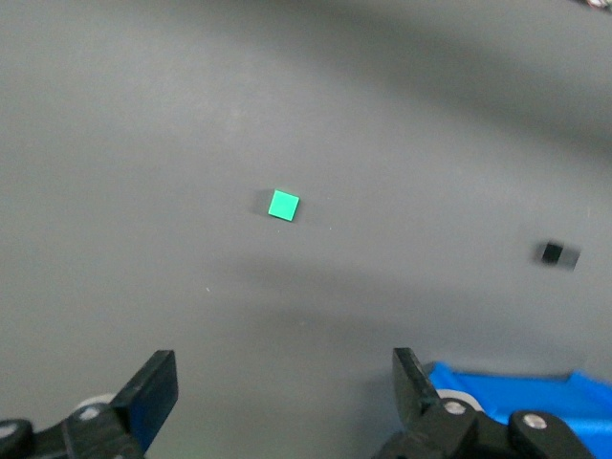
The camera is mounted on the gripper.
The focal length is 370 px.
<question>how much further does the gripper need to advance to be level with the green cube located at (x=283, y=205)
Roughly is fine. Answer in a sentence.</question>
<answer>Ignoring sideways offset, the green cube located at (x=283, y=205) is ahead of the fingertips along the gripper's pointing direction by 37 centimetres.</answer>
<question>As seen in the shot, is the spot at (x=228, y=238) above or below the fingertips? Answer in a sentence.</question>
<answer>In the shot, the spot at (x=228, y=238) is above the fingertips.</answer>
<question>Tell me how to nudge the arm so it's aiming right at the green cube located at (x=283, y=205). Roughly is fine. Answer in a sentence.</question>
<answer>For a straight-on approach to the green cube located at (x=283, y=205), shift the end effector 3 centimetres left and 7 centimetres up.</answer>
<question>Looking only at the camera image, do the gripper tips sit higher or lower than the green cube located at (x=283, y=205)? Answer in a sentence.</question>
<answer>In the camera image, the gripper tips appear lower than the green cube located at (x=283, y=205).</answer>
